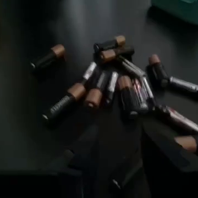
gripper-frame offset to the batteries at (x=132, y=90) (cm; use signs: + is right and up and forward)	(2.1, 0.2, 7.5)
